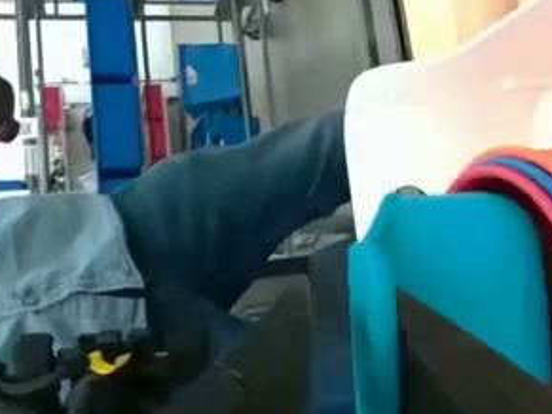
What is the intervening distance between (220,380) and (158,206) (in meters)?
0.73

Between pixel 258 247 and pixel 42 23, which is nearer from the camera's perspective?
pixel 258 247

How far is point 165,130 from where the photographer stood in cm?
269.2

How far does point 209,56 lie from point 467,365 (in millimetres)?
2685

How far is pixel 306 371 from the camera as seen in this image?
0.08 metres

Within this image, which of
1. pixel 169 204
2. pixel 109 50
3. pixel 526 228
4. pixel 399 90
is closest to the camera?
pixel 526 228

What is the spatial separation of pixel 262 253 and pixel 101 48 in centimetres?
188.4

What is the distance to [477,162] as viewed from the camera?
0.18m

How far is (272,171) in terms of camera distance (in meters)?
0.86

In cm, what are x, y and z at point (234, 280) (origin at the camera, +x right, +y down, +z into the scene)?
(-5.8, 10.0, 84.6)

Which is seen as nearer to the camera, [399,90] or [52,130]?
[399,90]

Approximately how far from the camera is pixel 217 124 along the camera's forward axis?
8.711 ft

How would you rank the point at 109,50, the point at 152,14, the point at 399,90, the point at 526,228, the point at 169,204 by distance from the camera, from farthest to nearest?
the point at 152,14
the point at 109,50
the point at 169,204
the point at 399,90
the point at 526,228

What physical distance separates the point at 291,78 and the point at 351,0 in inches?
28.39

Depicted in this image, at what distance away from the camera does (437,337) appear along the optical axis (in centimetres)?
8.2

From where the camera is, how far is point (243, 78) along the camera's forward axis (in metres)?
2.66

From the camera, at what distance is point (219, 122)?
2.66 m

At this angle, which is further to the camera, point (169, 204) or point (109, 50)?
point (109, 50)

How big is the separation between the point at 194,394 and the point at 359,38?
2113 millimetres

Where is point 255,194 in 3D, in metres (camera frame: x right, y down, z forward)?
(-0.029, -0.017, 0.841)

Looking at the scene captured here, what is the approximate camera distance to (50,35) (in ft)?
8.76

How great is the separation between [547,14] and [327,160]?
28.03 inches

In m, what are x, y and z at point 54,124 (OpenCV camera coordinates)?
(-0.940, -0.349, 2.595)
